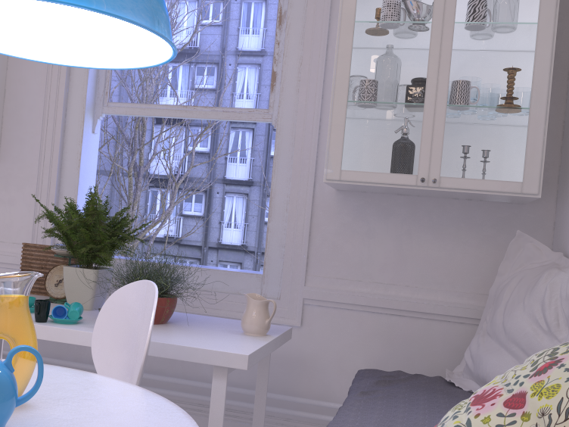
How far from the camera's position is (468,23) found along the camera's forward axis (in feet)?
8.69

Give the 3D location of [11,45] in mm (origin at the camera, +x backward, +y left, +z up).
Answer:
(-1706, 704, 435)

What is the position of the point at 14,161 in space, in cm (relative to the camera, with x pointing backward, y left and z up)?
(-347, 142, 27)

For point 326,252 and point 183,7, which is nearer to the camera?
point 326,252

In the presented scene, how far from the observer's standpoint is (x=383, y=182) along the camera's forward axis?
8.81 ft

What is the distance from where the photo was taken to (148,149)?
6901mm

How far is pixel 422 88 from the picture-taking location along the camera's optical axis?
2.67m

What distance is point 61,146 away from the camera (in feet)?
11.3

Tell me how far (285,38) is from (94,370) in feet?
6.14

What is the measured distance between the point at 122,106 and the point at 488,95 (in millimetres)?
1861

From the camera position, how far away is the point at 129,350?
197cm

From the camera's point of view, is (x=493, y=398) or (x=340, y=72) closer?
(x=493, y=398)

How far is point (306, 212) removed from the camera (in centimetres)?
314

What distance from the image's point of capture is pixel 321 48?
10.3ft

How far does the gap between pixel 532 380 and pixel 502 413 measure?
0.25 ft

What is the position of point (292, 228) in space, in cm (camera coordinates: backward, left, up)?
(-315, -4, -7)

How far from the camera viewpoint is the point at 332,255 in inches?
122

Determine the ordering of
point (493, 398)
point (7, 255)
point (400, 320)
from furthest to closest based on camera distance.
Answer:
1. point (7, 255)
2. point (400, 320)
3. point (493, 398)

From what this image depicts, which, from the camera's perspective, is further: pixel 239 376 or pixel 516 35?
pixel 239 376

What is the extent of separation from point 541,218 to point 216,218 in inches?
165

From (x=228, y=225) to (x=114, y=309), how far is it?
183 inches

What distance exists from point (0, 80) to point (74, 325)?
172 cm

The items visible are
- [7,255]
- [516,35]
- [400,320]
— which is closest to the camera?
[516,35]
